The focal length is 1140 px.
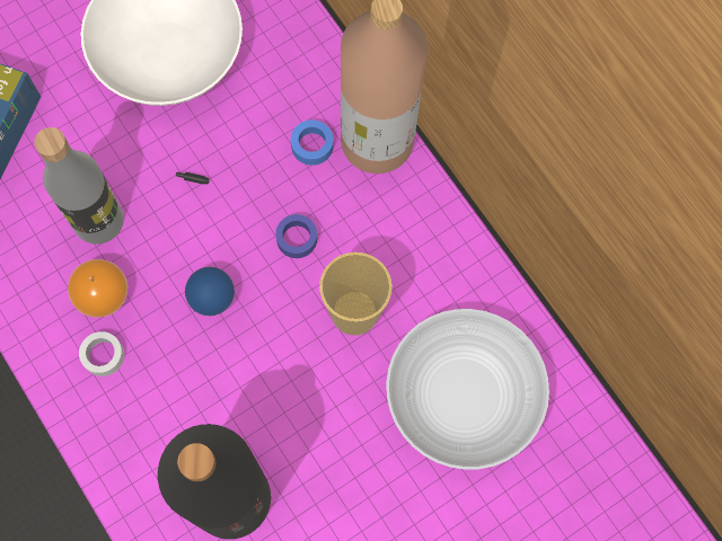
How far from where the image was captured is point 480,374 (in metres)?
1.284

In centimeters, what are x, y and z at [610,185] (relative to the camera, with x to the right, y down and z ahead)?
(37.1, -12.7, 169.0)

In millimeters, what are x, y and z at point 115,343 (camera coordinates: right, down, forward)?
(-275, 81, 1273)

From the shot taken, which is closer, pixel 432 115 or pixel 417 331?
pixel 417 331

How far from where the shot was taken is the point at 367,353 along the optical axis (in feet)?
4.245

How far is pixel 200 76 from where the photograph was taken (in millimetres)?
1384

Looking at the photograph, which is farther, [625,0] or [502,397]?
[625,0]

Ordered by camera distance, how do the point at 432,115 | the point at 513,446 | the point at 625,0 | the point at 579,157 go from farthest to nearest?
1. the point at 432,115
2. the point at 579,157
3. the point at 625,0
4. the point at 513,446

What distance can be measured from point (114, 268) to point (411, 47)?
0.418 m

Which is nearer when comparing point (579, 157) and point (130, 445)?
point (130, 445)

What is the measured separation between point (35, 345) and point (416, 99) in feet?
1.678

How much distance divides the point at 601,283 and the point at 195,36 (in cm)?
87.8

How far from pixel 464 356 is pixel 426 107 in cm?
104.8

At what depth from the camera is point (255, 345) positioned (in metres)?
1.294

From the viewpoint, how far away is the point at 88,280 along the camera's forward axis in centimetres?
125.1

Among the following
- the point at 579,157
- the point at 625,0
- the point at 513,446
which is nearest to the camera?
the point at 513,446

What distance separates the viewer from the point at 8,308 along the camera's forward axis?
1303 millimetres

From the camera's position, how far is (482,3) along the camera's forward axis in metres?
1.734

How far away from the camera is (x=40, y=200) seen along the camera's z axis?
4.401 ft

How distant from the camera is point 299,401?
1.276m

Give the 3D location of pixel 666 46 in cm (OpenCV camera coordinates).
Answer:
(35.8, -26.3, 133.6)

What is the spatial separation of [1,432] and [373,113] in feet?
4.226

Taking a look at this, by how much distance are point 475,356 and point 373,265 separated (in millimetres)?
168
